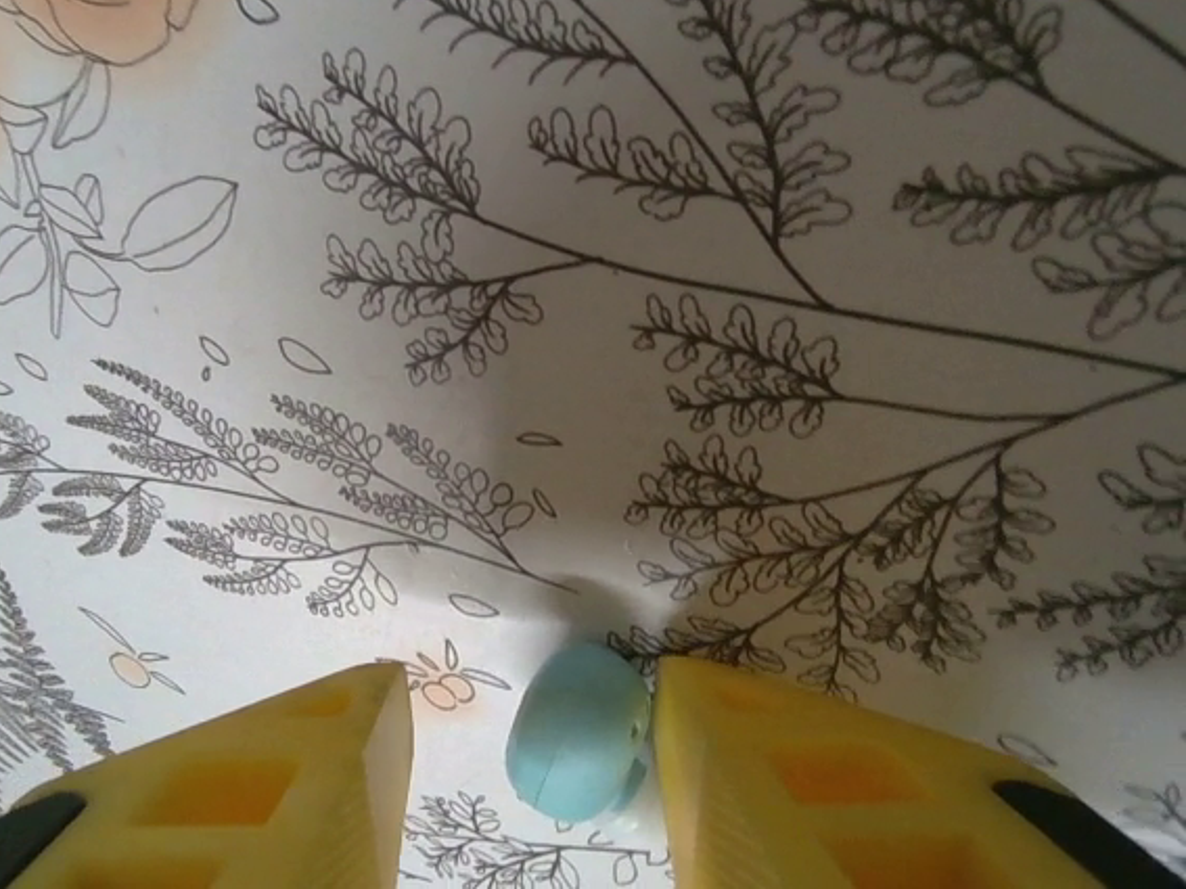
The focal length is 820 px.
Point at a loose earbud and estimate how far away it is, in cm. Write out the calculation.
Location: (578, 728)
Edge pixels: (538, 812), (629, 662)
Size in the image = sqrt((629 - 538)^2 + (812 - 662)^2) = 175 px
Physical size ≈ 2.0 cm
Distance = focal length * physical size / size in the image = 820 * 2.0 / 175 = 9.4 cm
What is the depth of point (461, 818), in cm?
12.3
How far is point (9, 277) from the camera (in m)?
0.108
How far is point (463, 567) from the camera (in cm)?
10.0
